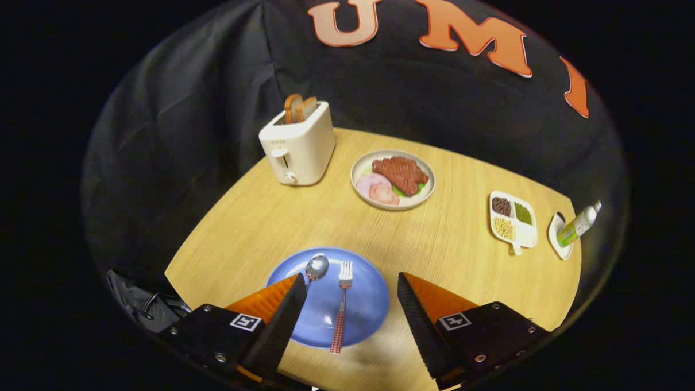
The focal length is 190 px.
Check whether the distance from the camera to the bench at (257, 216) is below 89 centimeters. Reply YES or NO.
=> YES
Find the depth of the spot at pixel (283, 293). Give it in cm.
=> 10.3 centimeters
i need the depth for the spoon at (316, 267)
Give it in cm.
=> 29.8 centimeters
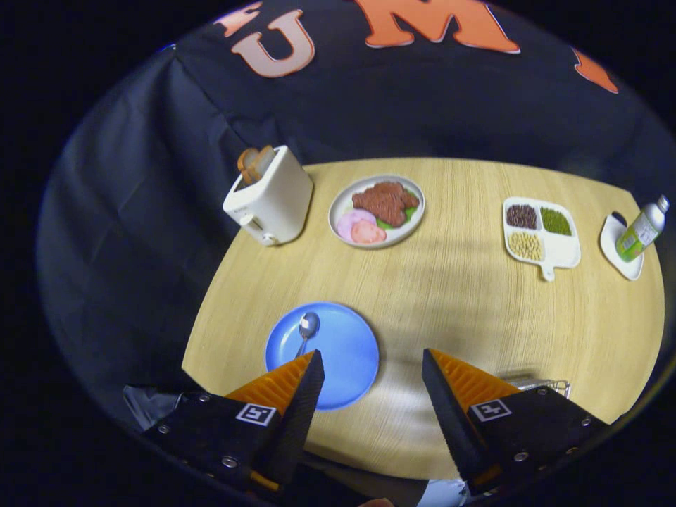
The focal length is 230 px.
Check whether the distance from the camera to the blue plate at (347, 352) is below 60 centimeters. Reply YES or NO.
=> YES
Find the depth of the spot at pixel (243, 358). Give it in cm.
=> 40.1 centimeters
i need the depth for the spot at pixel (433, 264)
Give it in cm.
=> 36.1 centimeters
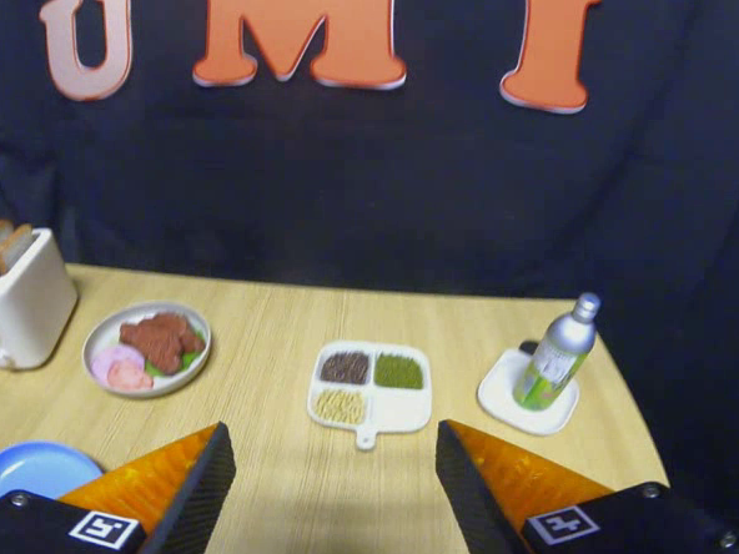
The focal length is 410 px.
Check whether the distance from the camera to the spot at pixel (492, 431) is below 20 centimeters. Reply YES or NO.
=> NO
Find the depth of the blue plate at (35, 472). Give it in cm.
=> 30.3 centimeters
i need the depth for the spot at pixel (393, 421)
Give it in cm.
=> 46.2 centimeters
